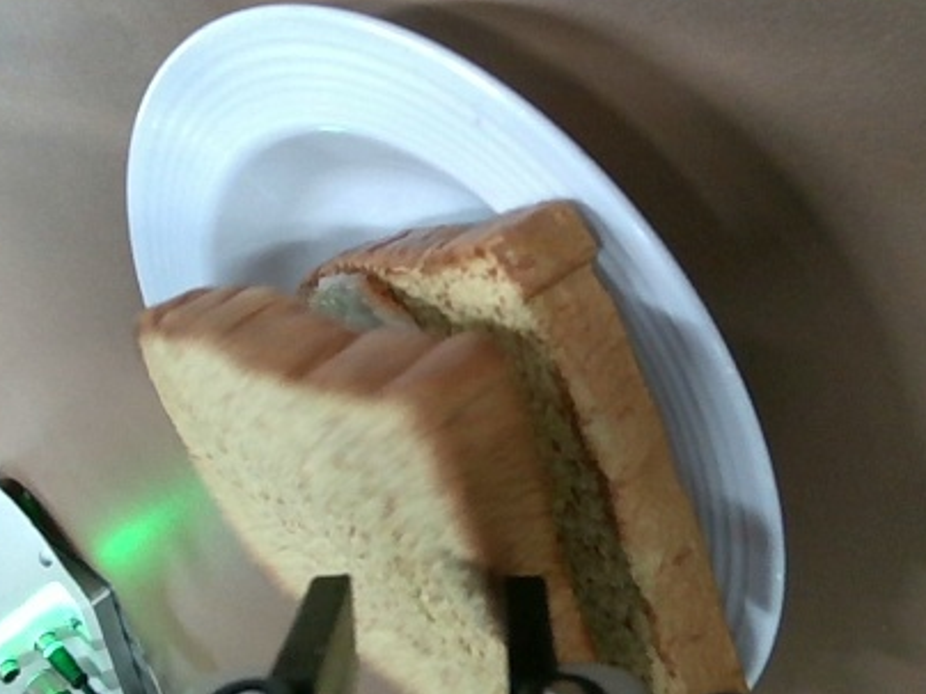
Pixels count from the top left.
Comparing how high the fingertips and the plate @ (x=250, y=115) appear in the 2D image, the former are lower.
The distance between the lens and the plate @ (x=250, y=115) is 22.2 cm.
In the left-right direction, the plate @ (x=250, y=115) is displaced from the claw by 4.7 cm left.
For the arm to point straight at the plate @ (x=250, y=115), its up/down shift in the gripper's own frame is 9.8 cm up.
